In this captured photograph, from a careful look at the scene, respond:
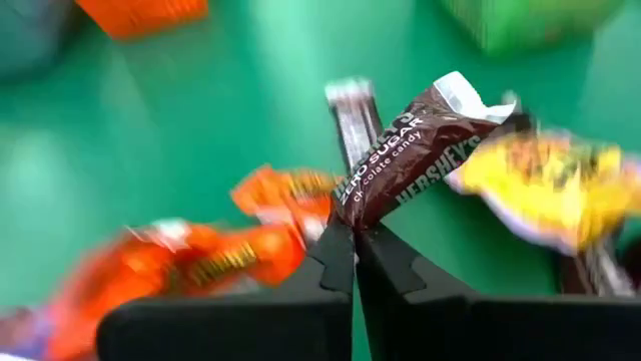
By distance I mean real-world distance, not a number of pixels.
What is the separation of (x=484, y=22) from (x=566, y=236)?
15.5cm

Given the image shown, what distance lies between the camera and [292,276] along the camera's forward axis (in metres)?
0.067

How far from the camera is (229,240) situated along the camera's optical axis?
143mm

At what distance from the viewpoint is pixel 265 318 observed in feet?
0.112

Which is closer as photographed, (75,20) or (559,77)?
(559,77)

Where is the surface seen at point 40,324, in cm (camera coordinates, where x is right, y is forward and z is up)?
(-12.6, 14.6, -6.5)

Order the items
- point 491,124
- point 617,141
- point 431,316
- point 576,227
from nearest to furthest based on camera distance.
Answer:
point 431,316, point 491,124, point 576,227, point 617,141

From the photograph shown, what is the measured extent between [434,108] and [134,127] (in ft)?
0.702

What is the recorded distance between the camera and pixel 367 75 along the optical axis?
23.5 cm

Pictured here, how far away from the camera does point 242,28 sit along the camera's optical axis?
28.8 centimetres

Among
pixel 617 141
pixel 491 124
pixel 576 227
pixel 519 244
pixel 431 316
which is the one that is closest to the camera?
pixel 431 316

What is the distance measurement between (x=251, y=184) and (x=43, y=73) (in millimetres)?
252

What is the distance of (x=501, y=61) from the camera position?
228 mm

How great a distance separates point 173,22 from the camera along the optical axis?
0.977 feet

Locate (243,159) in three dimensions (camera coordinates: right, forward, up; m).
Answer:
(-0.046, 0.203, 0.013)

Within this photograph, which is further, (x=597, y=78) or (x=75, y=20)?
(x=75, y=20)

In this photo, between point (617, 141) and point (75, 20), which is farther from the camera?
point (75, 20)

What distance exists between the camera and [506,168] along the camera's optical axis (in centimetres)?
14.4

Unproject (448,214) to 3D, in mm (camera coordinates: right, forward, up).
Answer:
(68, 168, -18)

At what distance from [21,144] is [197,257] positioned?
19.9 cm

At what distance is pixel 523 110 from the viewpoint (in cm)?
18.4

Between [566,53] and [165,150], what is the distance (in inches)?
11.20
